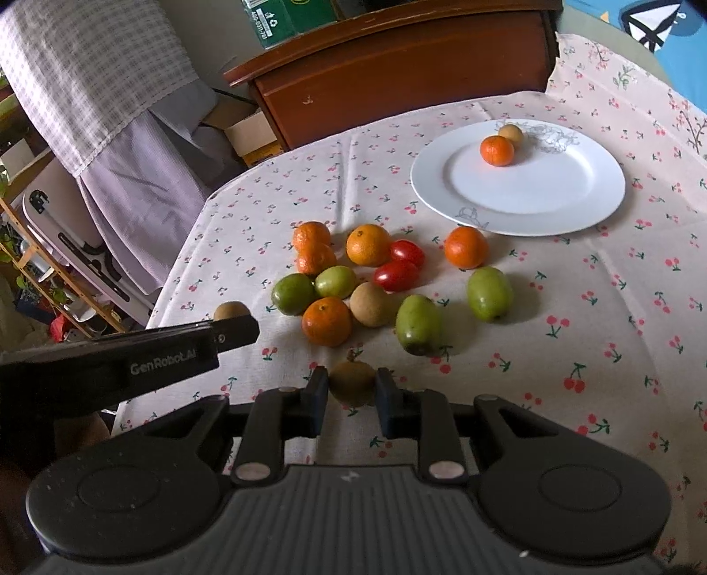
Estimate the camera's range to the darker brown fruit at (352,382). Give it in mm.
134 mm
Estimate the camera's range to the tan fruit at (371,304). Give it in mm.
199 mm
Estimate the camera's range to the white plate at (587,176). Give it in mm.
220 mm
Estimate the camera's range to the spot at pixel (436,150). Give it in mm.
306 mm
